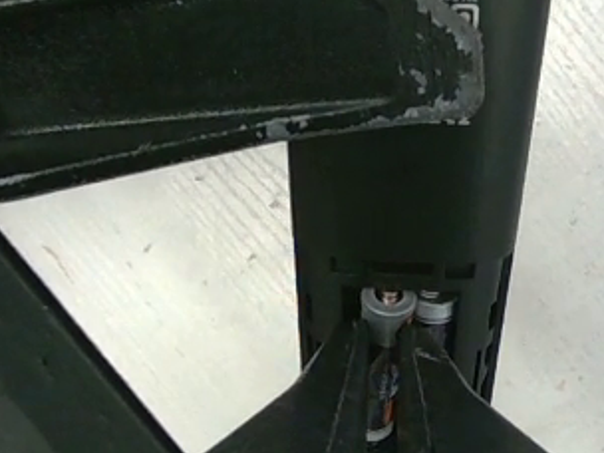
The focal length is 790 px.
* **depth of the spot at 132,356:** 12.2 inches
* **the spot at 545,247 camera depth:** 10.7 inches
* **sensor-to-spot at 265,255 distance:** 11.5 inches
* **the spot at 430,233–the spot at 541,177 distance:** 6.2 inches
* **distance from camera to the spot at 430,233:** 5.0 inches
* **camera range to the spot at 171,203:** 11.7 inches
